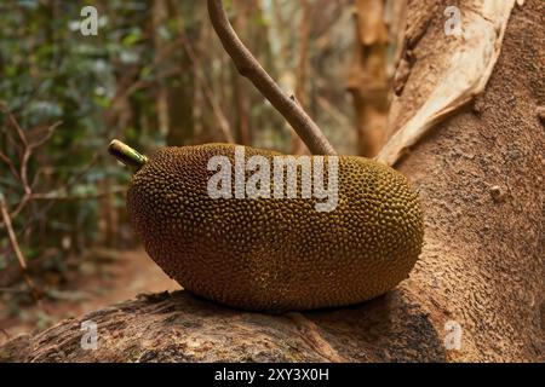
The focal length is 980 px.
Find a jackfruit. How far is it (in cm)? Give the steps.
Position in the image: (276, 231)
Edges: (128, 212), (419, 246)
Apparent span = √((419 − 128)² + (246 − 212)²) = 293 px
Actual span ≈ 39.0 cm
Depth = focal length × actual span ÷ apparent span = 980 × 39.0 ÷ 293 = 130.4 cm
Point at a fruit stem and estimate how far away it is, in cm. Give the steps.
Position in the image: (126, 155)
Edges: (108, 145), (144, 163)
Apparent span = √((144 − 108)² + (163 − 145)²) = 40 px
Actual span ≈ 5.6 cm
Depth = focal length × actual span ÷ apparent span = 980 × 5.6 ÷ 40 = 137.2 cm
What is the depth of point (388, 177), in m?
1.358
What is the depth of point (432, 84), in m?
1.728
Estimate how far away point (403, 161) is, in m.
1.648
